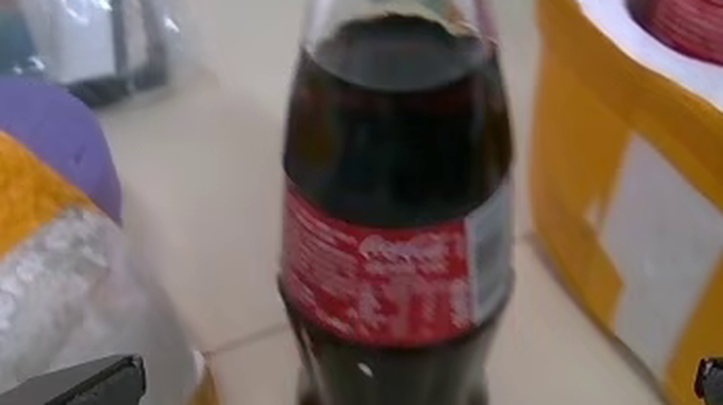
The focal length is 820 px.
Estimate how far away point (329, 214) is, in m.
0.164
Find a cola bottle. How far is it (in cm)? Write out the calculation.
Pixel: (397, 140)
Edge pixels: (285, 157), (510, 157)
Apparent size = 510 - 285 = 225 px
True size ~ 4.5 cm
Distance from the camera = focal length * true size / apparent size = 820 * 4.5 / 225 = 16.4 cm
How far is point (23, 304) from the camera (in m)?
0.171
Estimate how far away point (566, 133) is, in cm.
24.8
